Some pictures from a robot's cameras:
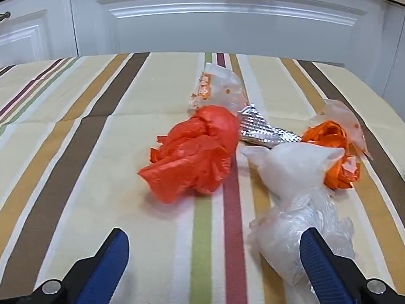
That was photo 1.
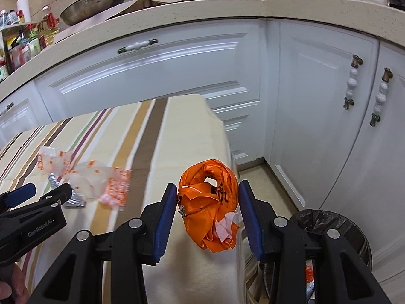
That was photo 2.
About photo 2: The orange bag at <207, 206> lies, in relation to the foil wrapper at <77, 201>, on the right side of it in the image.
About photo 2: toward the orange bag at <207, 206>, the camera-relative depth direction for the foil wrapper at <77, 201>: closer
